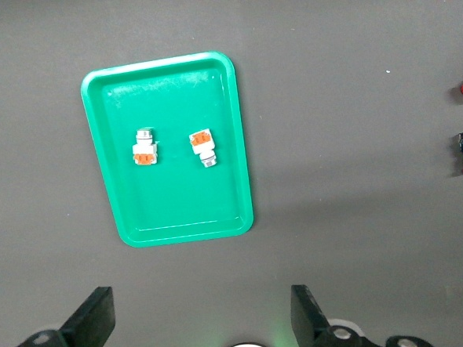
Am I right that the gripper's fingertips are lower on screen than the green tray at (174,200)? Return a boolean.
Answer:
True.
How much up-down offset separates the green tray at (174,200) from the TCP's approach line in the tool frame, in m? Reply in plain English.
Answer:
In the gripper frame, the vertical correction needed to align with the green tray is 0.007 metres up.
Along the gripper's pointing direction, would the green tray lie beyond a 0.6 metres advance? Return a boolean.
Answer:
false
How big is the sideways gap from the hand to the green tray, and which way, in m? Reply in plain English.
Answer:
Centering the tool tip on the green tray calls for a sideways translation of 0.085 metres to the left.
